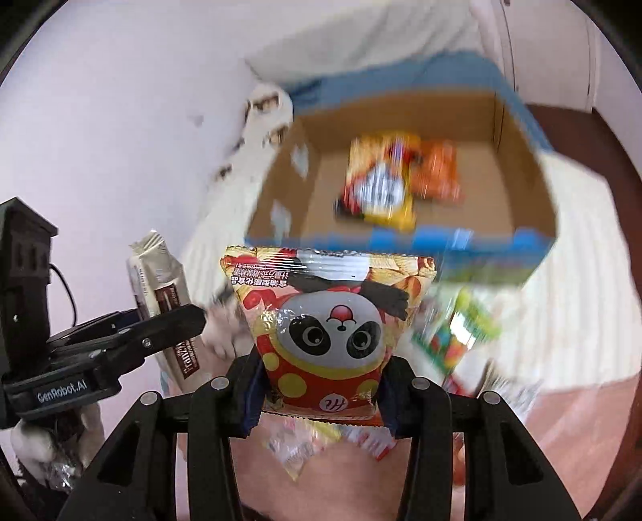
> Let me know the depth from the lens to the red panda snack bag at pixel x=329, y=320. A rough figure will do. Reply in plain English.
The red panda snack bag at pixel x=329, y=320 sits about 8 cm away.
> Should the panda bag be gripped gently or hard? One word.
Gently
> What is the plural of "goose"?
Geese
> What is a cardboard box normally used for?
Storing or carrying things
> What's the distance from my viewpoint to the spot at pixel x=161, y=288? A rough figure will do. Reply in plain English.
The spot at pixel x=161, y=288 sits about 13 cm away.
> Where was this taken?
It looks like a room with a bed or similar soft surface, with a cardboard box and snack packets on it.
